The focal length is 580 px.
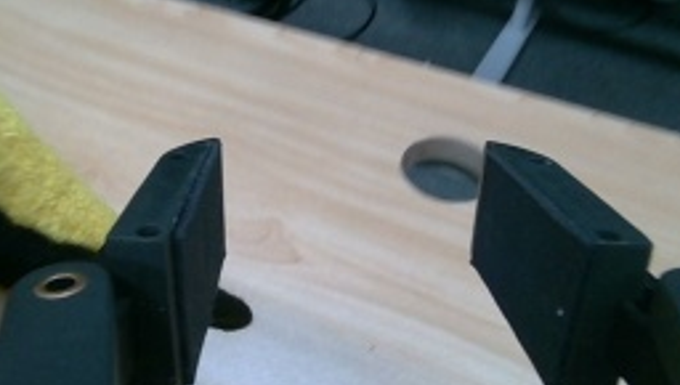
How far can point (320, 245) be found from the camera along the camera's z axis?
275 mm

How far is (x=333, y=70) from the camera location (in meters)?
0.371

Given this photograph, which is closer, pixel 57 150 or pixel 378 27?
pixel 57 150

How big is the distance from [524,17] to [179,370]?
158.1cm

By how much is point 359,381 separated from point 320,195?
0.100 meters

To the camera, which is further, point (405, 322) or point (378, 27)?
point (378, 27)

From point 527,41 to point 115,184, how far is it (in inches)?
57.02

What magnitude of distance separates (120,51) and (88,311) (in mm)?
357

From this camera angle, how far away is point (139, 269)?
7.0 centimetres

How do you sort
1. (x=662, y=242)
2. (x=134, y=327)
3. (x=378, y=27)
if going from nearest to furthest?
(x=134, y=327), (x=662, y=242), (x=378, y=27)

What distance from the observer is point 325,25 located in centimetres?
158.3

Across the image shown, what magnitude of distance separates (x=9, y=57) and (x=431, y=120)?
0.282 metres

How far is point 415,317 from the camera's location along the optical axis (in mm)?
251

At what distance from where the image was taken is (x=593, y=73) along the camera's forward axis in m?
1.458

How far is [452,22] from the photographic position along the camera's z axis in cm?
160.4

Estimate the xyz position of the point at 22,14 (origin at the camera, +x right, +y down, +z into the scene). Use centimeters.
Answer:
(-23.5, -13.2, 40.7)

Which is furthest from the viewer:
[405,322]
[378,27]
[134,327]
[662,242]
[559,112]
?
[378,27]

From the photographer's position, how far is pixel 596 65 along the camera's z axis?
4.864ft

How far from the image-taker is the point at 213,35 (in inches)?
15.56

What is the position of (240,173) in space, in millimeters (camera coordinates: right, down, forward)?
(-53, -10, 305)

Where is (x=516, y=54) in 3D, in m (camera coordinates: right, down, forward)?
(0.443, -0.349, 1.469)

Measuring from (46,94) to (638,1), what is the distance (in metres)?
1.790
